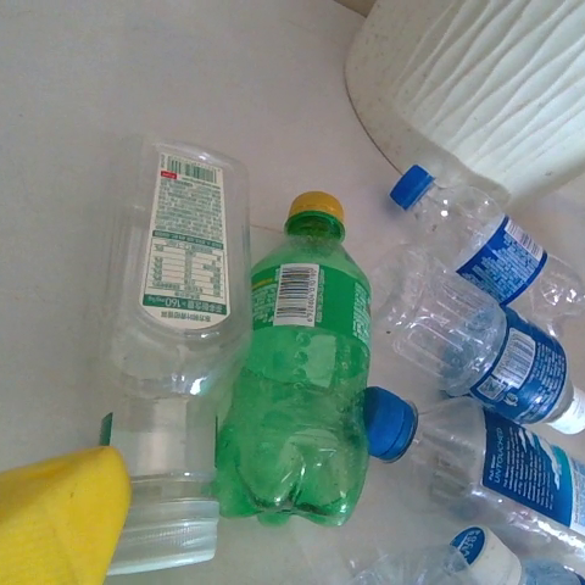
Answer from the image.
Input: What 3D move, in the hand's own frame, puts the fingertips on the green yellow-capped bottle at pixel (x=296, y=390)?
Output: 2.6cm to the left, 4.2cm down, 8.0cm forward
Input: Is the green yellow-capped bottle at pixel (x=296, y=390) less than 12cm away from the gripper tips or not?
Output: Yep
